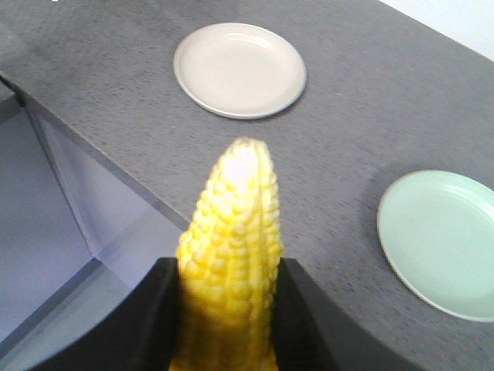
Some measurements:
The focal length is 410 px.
Prompt: Current distance from fingertips to the cob at (230, 251)? In inches, please. Roughly is fine.
Response: 1 in

